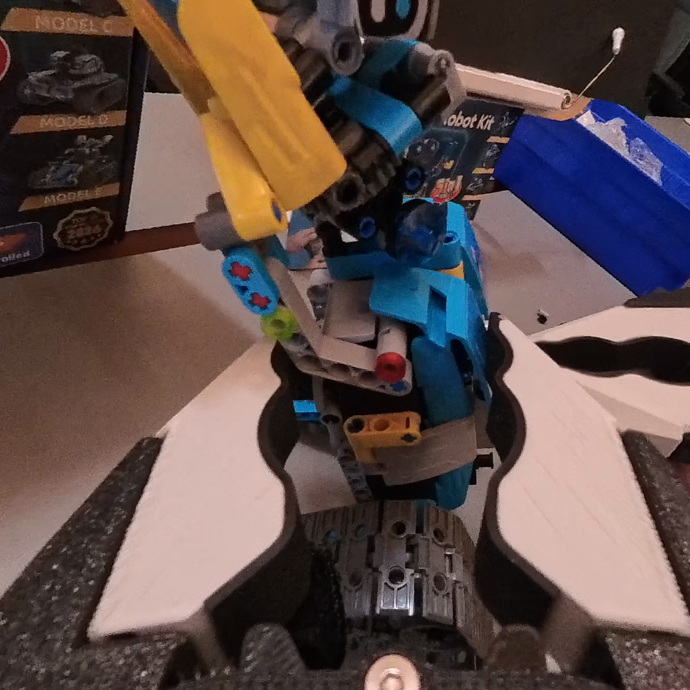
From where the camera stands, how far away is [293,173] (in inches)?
3.56

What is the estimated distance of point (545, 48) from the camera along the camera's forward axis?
0.362 metres

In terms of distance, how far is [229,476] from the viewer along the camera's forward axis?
84 mm

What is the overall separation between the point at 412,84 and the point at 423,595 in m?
0.134

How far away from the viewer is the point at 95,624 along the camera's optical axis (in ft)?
0.207

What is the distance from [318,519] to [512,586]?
11.7cm

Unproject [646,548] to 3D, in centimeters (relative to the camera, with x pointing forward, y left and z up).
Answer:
(6.4, -4.4, -2.9)

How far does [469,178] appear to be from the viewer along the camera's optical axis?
0.392 m

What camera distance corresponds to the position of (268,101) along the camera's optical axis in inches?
3.22

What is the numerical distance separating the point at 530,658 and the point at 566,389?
0.191 feet

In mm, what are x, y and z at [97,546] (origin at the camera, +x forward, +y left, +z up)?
(74, 35, -29)

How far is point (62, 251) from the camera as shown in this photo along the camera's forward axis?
29.0 cm

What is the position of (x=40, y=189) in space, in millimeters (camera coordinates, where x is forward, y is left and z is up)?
(252, 139, 72)

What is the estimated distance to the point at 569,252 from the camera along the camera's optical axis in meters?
0.529

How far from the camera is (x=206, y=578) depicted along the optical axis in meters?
0.067
